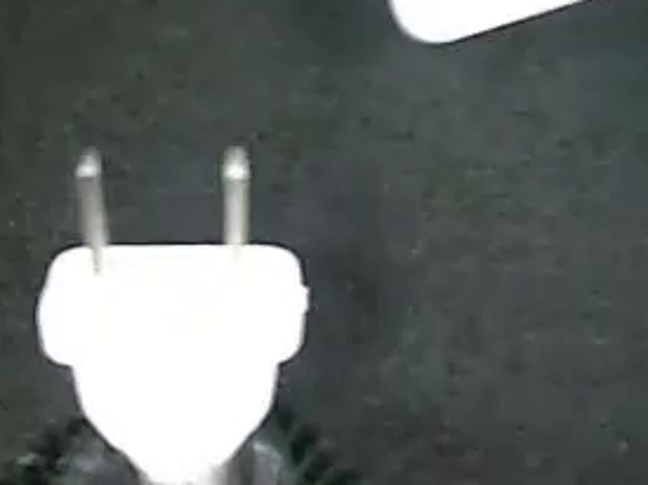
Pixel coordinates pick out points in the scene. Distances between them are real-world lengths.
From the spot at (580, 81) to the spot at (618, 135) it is 0.8 cm.
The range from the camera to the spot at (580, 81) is 12.7 cm.
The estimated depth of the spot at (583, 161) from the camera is 13.1 cm.
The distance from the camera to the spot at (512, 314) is 14.1 cm.
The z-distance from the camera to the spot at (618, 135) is 13.0 cm.
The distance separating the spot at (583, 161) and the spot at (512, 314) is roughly 2.2 cm.
